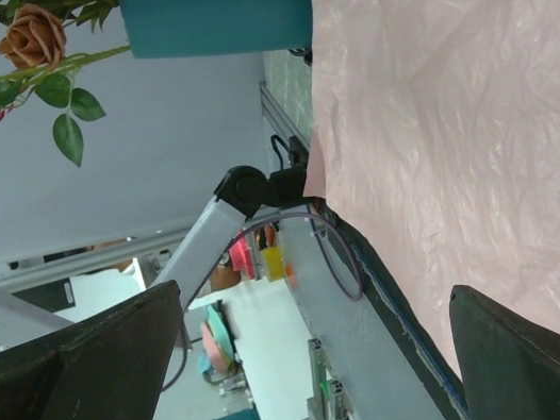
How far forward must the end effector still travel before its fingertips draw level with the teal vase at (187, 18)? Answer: approx. 39.1 cm
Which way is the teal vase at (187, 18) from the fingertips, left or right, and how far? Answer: left 14.2 cm
